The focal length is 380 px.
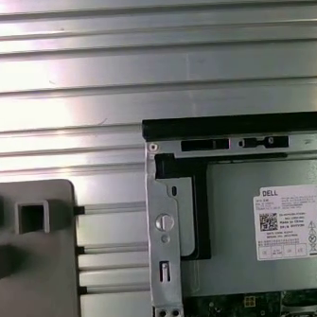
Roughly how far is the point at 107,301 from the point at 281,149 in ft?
0.817

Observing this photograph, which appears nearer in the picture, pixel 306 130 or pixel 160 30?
pixel 306 130

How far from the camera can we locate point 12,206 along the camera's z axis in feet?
1.236

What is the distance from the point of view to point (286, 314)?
336 millimetres

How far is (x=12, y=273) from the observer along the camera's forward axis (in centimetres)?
37.0

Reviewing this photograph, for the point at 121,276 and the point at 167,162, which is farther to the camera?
the point at 121,276

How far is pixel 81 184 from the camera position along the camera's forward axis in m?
0.381

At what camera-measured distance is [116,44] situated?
394 mm

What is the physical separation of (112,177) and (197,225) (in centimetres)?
19.0

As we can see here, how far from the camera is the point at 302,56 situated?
382 millimetres

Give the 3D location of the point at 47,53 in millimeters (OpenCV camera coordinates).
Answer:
(-112, -106, 397)

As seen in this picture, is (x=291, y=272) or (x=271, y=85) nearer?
(x=291, y=272)

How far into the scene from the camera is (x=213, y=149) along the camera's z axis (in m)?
0.209

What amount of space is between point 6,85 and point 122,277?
22.7 cm

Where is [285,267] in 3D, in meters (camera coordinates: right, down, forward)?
(0.074, 0.063, 0.209)

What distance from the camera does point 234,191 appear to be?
21.4cm

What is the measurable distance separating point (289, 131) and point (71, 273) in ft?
0.856
